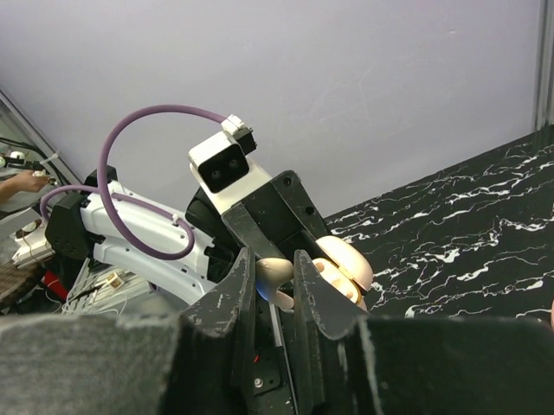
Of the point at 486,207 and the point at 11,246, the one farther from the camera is the point at 11,246.
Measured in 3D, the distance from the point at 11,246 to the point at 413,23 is 155.5 centimetres.
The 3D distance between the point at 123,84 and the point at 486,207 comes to 73.4 centimetres.
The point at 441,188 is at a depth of 74.0 centimetres.
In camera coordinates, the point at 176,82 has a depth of 64.5 centimetres.
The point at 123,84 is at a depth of 63.2 centimetres.
